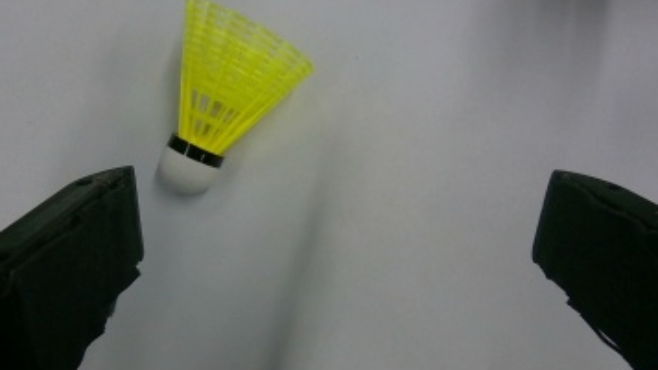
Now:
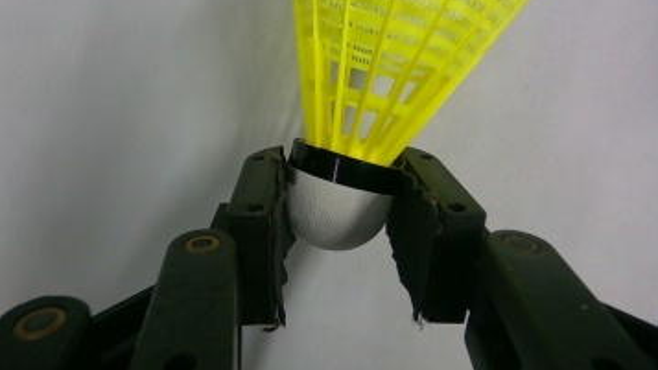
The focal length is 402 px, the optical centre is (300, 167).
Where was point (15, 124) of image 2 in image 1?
[55, 177]
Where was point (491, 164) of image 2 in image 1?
[366, 171]
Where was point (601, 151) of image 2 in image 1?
[446, 154]
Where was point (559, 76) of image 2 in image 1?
[406, 109]
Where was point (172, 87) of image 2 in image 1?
[150, 145]
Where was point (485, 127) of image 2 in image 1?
[359, 147]
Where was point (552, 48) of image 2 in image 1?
[398, 92]
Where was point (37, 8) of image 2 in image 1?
[70, 108]
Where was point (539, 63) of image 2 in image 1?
[390, 102]
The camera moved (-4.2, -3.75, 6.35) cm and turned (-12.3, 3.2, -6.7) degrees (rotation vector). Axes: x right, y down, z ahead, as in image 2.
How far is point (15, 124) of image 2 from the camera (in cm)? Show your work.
Same point in image 1: (55, 177)
Lens distortion: small
Corrected for the turn = (55, 177) rotated by (12.3, -3.2, 6.7) degrees = (22, 56)
Parallax in y = 56 - 124 = -68 px
Pixels from centre = 56 - 167 = -111 px
Depth = (focal length × move down - pixels from centre × move ahead) / parallax = (402 × (-3.75) - (-111) × 6.35) / (-68) = (-1507.5 - (-704.85)) / (-68) = -802.65 / (-68) = 11.8 cm
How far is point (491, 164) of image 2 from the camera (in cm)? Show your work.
Same point in image 1: (366, 171)
Lens distortion: small
Corrected for the turn = (366, 171) rotated by (12.3, -3.2, 6.7) degrees = (348, 91)
Parallax in x = 348 - 491 = -143 px
Pixels from centre = 348 - 300 = 48 px
Depth = (focal length × move right - pixels from centre × move ahead) / parallax = (402 × (-4.2) - 48 × 6.35) / (-143) = (-1688.4 - 304.8) / (-143) = -1993.2 / (-143) = 13.9 cm
